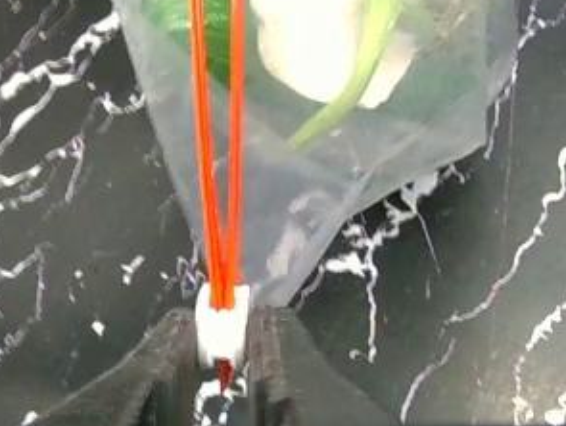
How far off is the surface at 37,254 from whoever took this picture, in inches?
16.2 in from the camera.
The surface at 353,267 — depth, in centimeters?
35.6 cm or so.
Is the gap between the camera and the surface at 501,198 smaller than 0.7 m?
Yes.
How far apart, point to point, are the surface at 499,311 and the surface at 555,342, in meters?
They're about 0.026 m apart.
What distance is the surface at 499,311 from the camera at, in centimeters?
Depth: 32.9 cm.
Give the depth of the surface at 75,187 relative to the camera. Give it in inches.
16.6 in from the camera.
